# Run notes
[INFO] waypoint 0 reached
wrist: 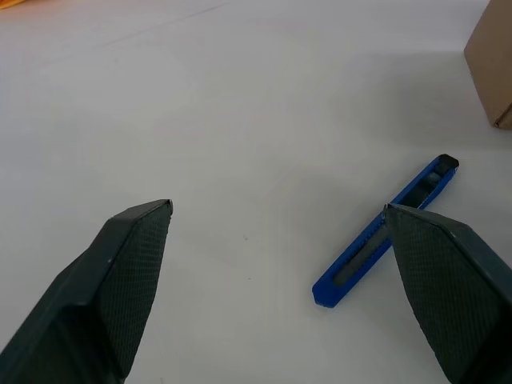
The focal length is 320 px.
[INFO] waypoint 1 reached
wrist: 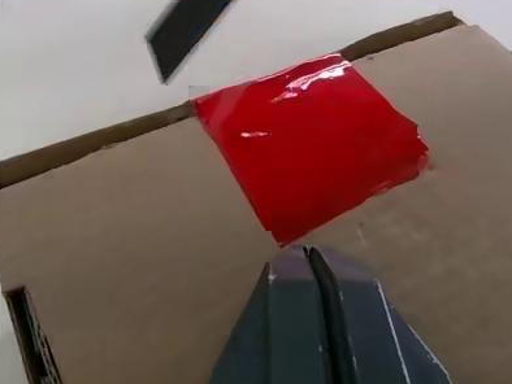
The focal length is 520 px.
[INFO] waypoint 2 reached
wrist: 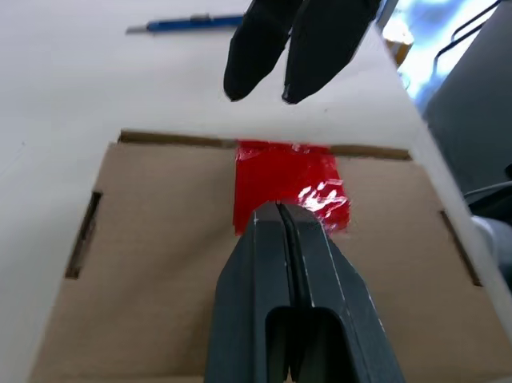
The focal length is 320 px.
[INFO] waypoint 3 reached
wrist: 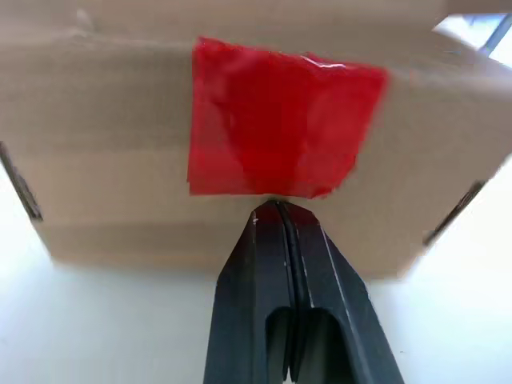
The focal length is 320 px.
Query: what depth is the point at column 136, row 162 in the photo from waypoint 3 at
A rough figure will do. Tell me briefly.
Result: Depth: 0.08 metres.
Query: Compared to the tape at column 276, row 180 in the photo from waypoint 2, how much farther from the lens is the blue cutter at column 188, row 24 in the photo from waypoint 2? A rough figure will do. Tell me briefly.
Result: 0.25 metres behind.
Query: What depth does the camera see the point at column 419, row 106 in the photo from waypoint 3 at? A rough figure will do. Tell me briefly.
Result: 0.07 metres, roughly.
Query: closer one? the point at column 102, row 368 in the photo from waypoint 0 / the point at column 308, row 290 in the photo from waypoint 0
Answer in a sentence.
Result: The point at column 102, row 368 in the photo from waypoint 0 is closer.
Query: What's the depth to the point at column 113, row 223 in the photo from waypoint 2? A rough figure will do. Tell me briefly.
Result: Somewhere near 0.11 metres.
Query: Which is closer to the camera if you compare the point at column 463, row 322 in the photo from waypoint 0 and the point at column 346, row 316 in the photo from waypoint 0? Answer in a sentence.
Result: The closer one is the point at column 463, row 322 in the photo from waypoint 0.
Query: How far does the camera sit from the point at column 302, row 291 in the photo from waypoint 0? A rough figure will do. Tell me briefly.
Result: About 0.16 metres.
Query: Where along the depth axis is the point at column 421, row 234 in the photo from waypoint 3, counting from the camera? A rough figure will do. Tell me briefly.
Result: 0.10 metres from the camera.
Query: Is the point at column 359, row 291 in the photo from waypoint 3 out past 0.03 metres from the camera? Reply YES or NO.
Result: YES
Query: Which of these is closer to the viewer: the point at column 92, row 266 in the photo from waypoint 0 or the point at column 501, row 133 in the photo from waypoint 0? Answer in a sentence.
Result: I'd say the point at column 92, row 266 in the photo from waypoint 0.
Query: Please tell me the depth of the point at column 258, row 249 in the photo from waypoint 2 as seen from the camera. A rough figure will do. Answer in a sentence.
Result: It's 0.06 metres away.
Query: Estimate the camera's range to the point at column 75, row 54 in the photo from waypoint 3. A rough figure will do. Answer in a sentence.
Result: I'd say 0.06 metres.
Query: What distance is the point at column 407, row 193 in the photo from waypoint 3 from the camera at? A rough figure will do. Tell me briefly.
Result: Looks like 0.09 metres.
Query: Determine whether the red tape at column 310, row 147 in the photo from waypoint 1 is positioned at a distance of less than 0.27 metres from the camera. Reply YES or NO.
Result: YES
